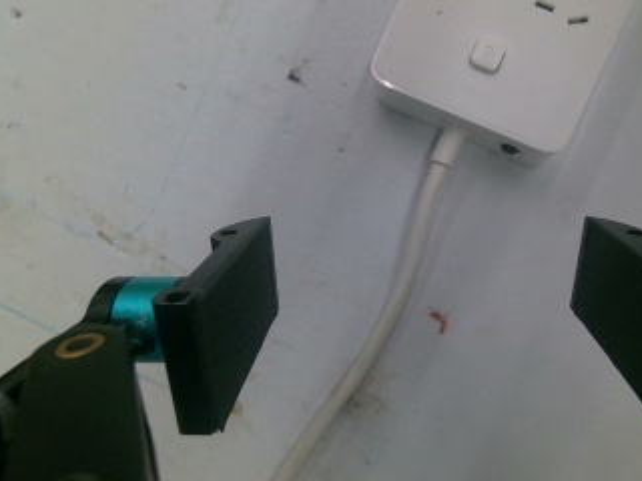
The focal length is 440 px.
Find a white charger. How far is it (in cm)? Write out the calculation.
Location: (488, 65)
Edge pixels: (378, 80), (596, 80)
Apparent size = 596 - 378 = 218 px
Real size ≈ 8.6 cm
Depth = focal length * real size / apparent size = 440 * 8.6 / 218 = 17.4 cm
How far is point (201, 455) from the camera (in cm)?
21.5
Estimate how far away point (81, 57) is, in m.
0.223
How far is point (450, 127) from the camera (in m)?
0.187
